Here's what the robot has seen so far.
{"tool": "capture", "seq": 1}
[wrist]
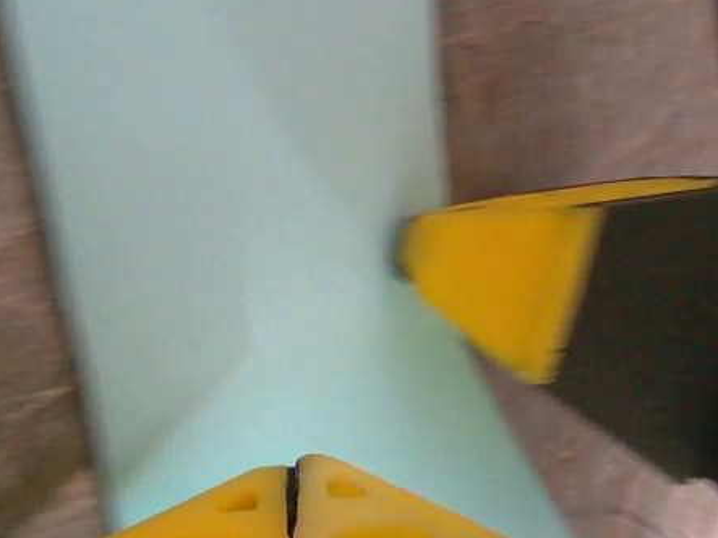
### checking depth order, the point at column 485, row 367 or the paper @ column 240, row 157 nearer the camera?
The paper @ column 240, row 157

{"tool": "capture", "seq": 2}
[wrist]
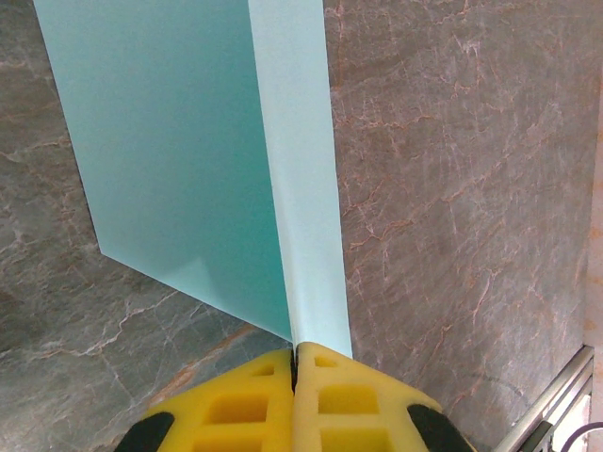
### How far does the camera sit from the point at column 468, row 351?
Approximately 28.3 cm

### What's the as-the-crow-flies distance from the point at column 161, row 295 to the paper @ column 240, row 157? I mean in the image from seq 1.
Approximately 2.8 cm

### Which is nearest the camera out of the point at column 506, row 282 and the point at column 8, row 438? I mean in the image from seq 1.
The point at column 8, row 438

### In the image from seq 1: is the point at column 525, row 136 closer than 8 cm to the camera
No

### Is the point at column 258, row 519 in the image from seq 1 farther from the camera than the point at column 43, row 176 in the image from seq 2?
No

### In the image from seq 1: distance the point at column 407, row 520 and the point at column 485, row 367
Approximately 11.2 cm

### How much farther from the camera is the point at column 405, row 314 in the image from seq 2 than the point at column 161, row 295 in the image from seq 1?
12.0 cm

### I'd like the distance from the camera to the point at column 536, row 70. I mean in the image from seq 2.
Approximately 32.4 cm

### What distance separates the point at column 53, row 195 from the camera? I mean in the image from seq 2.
Approximately 10.3 cm

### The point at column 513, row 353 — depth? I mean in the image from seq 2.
Approximately 34.5 cm

